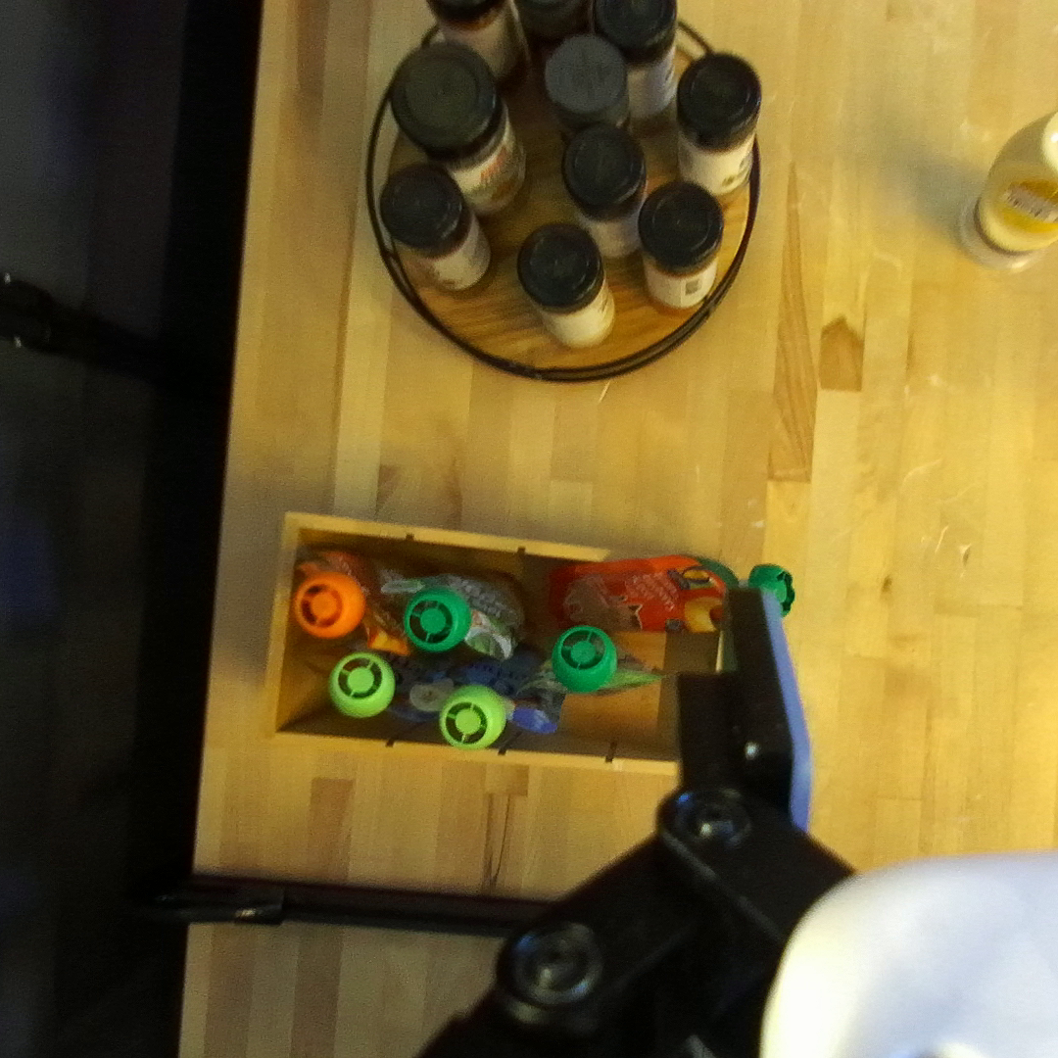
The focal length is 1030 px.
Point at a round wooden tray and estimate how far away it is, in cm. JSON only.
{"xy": [487, 317], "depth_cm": 64.5}
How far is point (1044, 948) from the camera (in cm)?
7.3
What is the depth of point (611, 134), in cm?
53.7
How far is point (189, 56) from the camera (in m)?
0.894
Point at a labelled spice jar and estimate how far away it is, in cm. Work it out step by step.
Location: (716, 97)
Endpoints: (676, 117), (755, 129)
Size in the image = sqrt((755 - 676)**2 + (129 - 117)**2) = 80 px
Physical size ~ 4.2 cm
Distance = focal length * physical size / size in the image = 1030 * 4.2 / 80 = 54.1 cm
